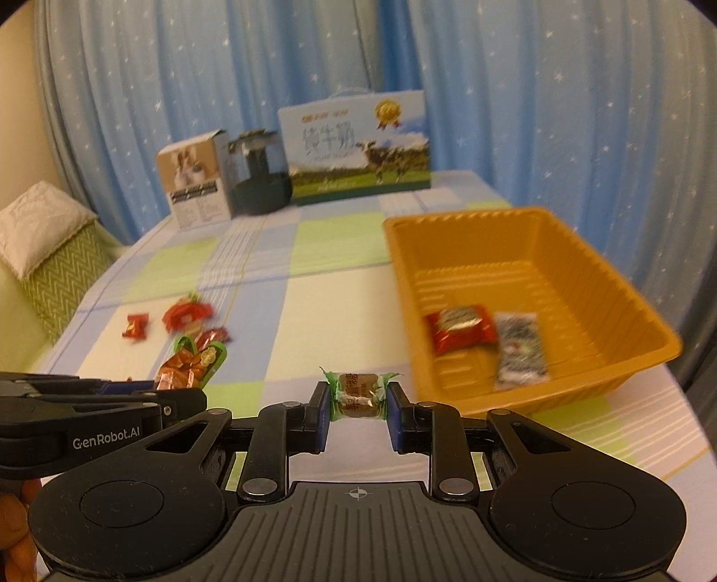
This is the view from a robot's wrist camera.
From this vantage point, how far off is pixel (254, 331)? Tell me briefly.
Close to 0.356 m.
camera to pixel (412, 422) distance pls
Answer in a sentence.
It's roughly 0.097 m from the lens.
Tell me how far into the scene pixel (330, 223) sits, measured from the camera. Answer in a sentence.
It's roughly 0.549 m from the lens.
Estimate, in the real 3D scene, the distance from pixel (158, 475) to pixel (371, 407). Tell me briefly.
0.093 m or so.
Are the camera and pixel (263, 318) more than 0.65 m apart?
no
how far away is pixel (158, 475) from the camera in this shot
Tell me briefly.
0.054 m or so.
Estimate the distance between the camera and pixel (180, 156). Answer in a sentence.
It's 0.557 m away.
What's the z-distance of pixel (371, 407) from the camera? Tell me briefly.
About 0.134 m from the camera.
